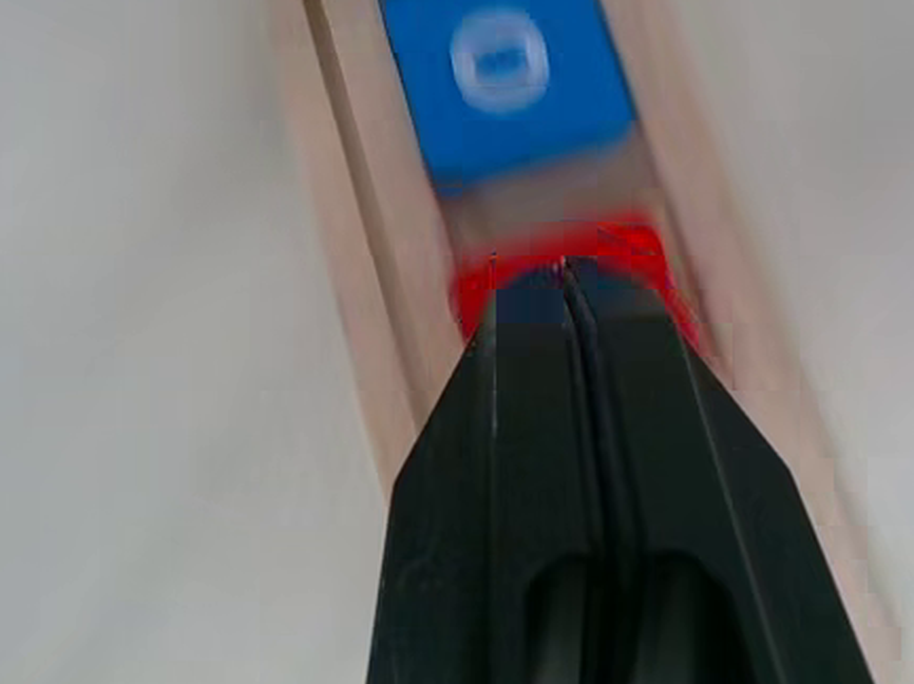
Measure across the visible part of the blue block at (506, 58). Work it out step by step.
Actual size ≈ 3.3 cm
Opposite edges: (405, 89), (605, 29)
Size in the image = √((605 − 405)² + (89 − 29)²) = 209 px
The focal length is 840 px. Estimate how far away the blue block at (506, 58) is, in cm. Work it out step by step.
Depth = focal length × actual size / size in the image = 840 × 3.3 / 209 = 13.3 cm
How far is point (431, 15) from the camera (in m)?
0.133
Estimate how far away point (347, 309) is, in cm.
12.9
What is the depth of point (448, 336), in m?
0.125
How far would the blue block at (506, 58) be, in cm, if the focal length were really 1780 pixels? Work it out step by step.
Depth = focal length × actual size / size in the image = 1780 × 3.3 / 209 = 28.1 cm
